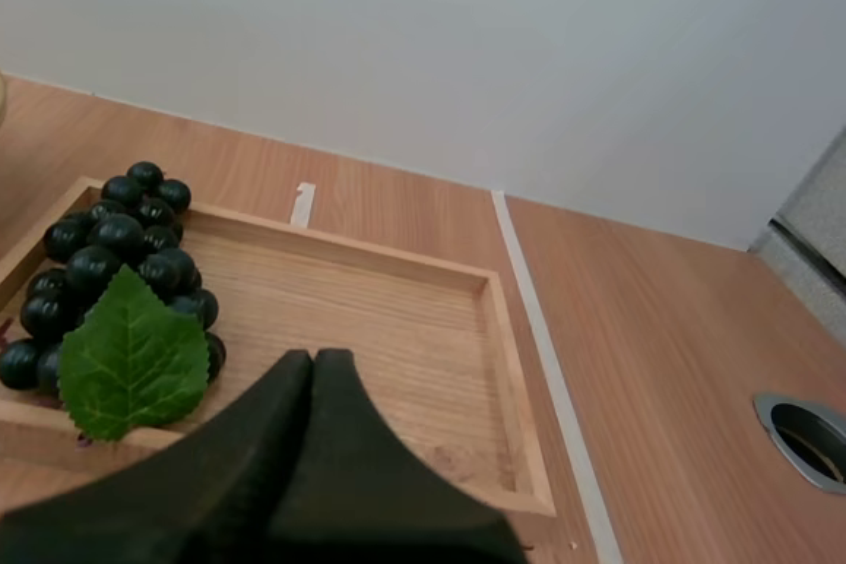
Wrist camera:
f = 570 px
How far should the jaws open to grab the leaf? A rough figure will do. Around 5 cm.
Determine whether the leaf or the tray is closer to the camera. The leaf.
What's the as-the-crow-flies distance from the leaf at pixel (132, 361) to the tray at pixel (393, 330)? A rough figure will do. Around 15 cm.
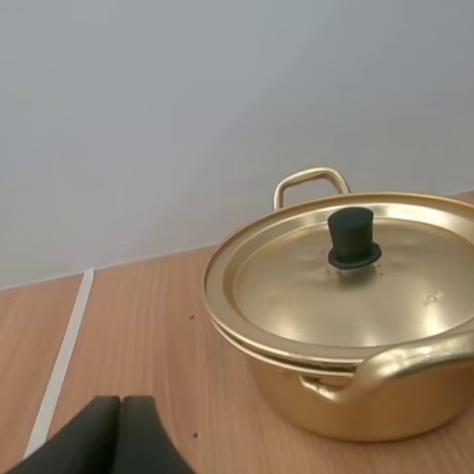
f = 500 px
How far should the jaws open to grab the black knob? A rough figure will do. Around 2 cm.
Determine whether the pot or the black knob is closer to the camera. The pot.
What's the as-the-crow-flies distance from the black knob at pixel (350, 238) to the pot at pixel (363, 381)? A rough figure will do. Around 9 cm.
